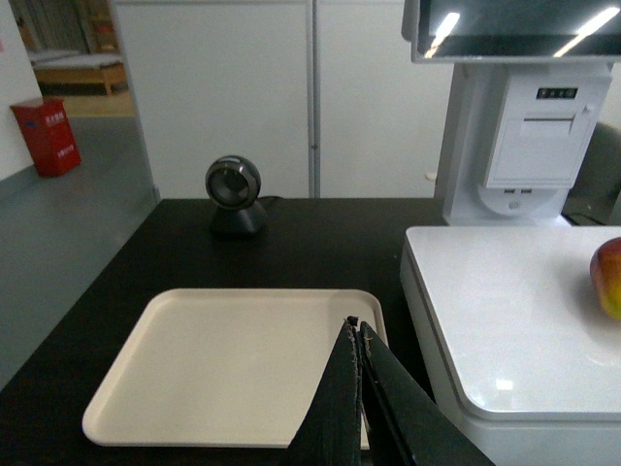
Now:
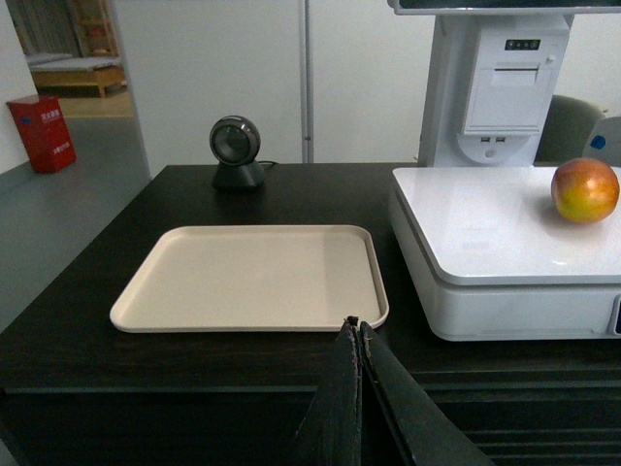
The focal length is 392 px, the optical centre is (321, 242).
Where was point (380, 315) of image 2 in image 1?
hidden
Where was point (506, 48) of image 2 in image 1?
[538, 96]
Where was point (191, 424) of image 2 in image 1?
out of view
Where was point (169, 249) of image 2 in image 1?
[156, 319]
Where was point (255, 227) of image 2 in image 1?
[253, 290]
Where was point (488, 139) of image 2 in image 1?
[513, 190]
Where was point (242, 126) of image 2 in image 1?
[240, 169]
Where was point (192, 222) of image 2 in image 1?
[185, 280]
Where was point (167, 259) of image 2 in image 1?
[154, 333]
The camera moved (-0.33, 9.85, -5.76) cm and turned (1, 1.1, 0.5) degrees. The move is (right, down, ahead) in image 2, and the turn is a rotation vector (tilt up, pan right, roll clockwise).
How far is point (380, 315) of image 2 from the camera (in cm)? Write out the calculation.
Same point in image 1: hidden, so can't triangulate
Depth: about 42.3 cm
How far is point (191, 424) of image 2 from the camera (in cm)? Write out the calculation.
Same point in image 1: out of view, so can't triangulate
Depth: about 38.1 cm
